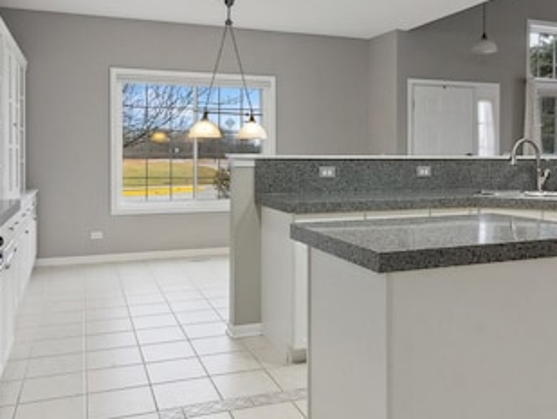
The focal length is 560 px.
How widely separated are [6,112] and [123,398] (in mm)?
2420

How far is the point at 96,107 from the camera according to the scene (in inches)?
242

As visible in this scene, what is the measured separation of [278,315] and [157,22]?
4212mm

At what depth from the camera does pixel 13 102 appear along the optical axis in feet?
15.1

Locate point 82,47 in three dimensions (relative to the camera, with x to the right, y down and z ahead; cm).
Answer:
(-212, -176, 607)

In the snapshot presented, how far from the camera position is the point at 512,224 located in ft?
6.66

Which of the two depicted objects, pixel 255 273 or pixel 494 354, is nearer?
pixel 494 354

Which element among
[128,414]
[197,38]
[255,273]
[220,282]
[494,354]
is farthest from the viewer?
[197,38]

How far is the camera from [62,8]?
5.81m

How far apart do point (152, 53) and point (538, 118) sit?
4808mm

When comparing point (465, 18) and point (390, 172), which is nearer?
point (390, 172)

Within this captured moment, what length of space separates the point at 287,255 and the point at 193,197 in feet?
12.2

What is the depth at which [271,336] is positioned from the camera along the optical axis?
3.56 meters

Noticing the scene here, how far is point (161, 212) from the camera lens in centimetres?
648

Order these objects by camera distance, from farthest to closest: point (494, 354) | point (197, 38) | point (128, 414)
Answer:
point (197, 38) > point (128, 414) > point (494, 354)

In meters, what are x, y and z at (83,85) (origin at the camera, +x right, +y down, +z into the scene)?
(-2.10, -1.35, 6.09)

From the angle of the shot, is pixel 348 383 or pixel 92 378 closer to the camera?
pixel 348 383

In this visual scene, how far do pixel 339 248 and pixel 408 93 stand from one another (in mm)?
5341

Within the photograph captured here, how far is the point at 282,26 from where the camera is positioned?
6.55 meters

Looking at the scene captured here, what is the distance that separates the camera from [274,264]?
11.3ft

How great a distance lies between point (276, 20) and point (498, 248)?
5.24 m

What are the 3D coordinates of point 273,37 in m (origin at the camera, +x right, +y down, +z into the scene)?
(-0.06, -2.11, 6.77)

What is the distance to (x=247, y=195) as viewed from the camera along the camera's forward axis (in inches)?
143
